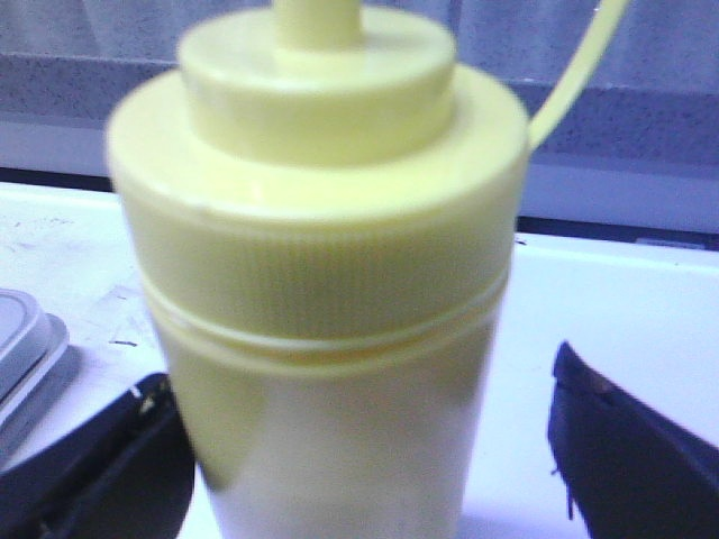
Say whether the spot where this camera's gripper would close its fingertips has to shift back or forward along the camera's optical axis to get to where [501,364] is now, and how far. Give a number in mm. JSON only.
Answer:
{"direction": "forward", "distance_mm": 149}

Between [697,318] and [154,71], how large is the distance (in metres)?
0.331

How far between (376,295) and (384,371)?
14 millimetres

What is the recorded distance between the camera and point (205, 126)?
7.3cm

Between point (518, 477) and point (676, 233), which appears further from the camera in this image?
point (676, 233)

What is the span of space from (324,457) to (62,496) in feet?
0.119

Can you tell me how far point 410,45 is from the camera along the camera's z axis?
78 mm

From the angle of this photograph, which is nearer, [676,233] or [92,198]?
[676,233]

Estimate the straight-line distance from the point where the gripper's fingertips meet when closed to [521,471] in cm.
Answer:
13.1

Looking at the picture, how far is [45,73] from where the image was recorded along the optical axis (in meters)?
0.344

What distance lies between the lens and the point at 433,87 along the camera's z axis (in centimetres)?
7.3

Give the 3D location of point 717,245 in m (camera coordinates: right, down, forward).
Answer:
(0.219, -0.007, 0.339)

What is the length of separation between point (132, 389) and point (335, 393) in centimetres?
4.6

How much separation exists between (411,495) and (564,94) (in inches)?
3.26

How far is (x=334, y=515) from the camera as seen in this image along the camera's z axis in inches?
3.86

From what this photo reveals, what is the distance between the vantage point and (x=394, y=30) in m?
0.082

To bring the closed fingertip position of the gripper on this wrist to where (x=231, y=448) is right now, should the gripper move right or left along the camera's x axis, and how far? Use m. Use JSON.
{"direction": "left", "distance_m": 0.024}

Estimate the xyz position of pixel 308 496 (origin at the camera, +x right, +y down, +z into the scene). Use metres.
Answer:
(-0.008, 0.041, 0.095)

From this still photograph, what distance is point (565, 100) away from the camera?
0.363ft

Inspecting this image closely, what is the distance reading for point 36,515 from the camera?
0.066 metres

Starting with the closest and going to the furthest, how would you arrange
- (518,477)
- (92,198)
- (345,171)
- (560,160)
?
(345,171), (518,477), (560,160), (92,198)

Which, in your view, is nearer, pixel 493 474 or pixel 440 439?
pixel 440 439

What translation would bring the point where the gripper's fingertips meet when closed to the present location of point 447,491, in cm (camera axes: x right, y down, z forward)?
(1.7, 1.9, 0.5)

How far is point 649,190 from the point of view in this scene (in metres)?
0.327

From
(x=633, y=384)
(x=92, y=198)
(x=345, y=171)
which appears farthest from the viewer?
(x=92, y=198)

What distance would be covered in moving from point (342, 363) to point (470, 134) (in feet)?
0.123

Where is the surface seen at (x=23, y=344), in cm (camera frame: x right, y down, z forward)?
(-13.6, 3.6, 22.8)
